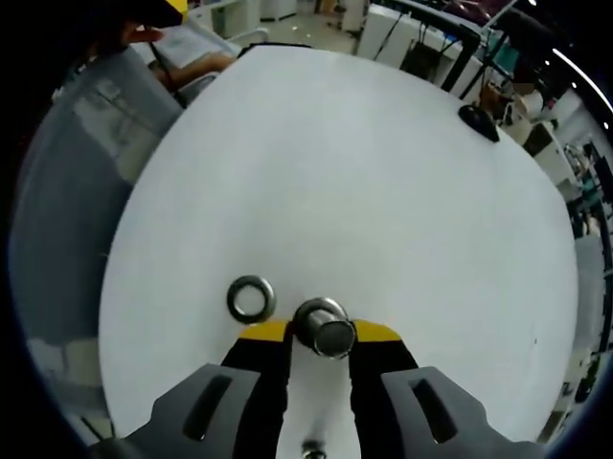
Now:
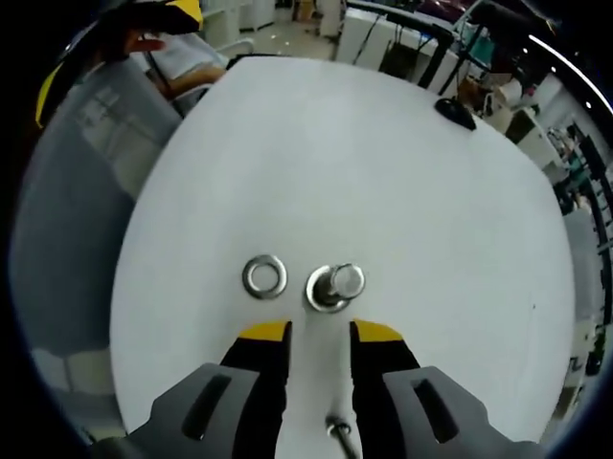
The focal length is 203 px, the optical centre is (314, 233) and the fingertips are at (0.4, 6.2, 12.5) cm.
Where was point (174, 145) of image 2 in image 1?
[173, 137]
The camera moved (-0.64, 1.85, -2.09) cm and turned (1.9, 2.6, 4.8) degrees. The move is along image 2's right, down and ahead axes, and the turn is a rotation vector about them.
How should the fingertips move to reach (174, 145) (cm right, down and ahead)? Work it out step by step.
Same point in image 1: (173, 137)
Lens distortion: too large to triangulate
Depth ≈ 19.3 cm
Right of the camera ≈ -17.6 cm
Down from the camera ≈ -11.0 cm
From the fingertips = (right, down, depth) - fingertips = (-17.6, -11.0, 19.3) - (0.4, 6.2, 12.5) = (-18.0, -17.2, 6.8) cm
Would closing now pinch that exact spot? no
